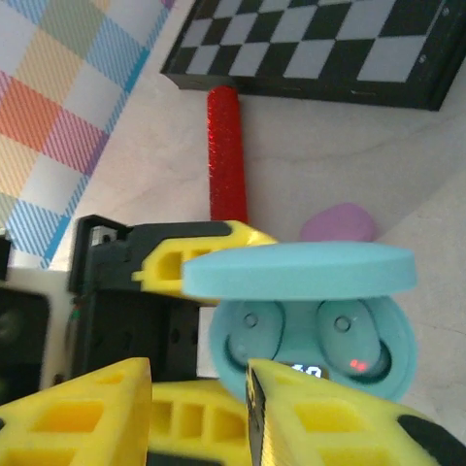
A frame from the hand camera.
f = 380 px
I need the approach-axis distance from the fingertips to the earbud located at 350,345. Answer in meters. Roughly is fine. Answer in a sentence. The earbud located at 350,345 lies ahead of the gripper tips, along the gripper axis, by 0.01m.
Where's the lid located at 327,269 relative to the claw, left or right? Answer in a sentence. The lateral correction needed for the lid located at 327,269 is to the right.
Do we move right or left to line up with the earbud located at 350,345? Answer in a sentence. With the gripper as reference, the earbud located at 350,345 sits to the right.
